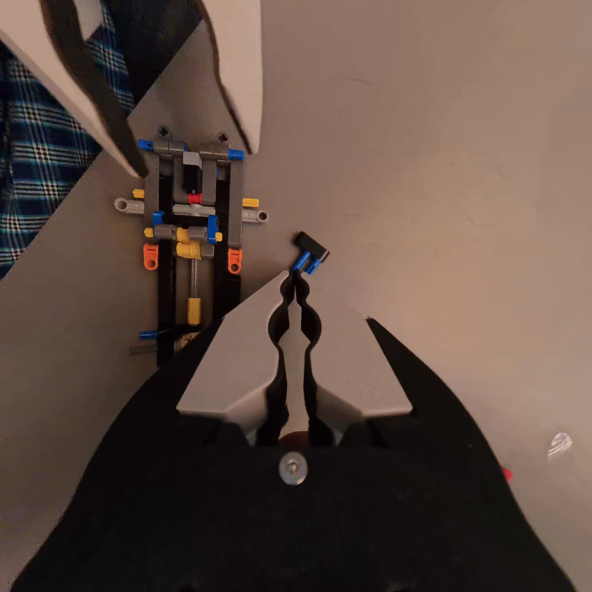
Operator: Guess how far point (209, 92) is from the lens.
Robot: 0.152 m from the camera.
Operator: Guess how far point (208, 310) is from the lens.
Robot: 0.160 m from the camera.
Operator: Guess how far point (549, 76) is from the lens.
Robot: 0.163 m from the camera.
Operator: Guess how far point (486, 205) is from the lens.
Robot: 0.167 m from the camera.
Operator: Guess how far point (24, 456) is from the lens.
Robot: 0.158 m from the camera.
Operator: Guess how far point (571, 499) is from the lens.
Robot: 0.183 m from the camera.
